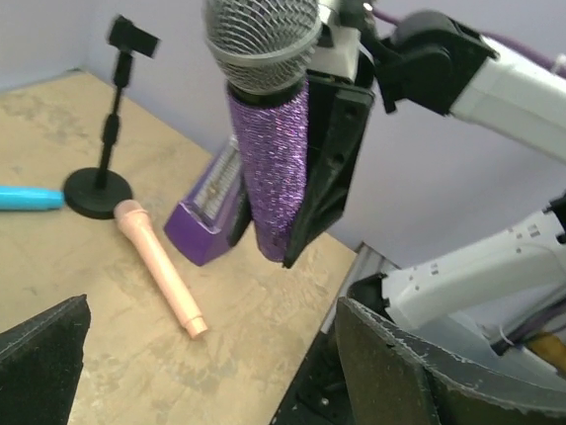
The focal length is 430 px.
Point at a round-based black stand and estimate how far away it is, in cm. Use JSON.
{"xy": [93, 201], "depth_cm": 65.3}
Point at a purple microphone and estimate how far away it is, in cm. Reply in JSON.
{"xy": [264, 28], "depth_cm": 16.8}
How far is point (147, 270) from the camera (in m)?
0.620
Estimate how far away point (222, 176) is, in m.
0.601
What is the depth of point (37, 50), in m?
0.824
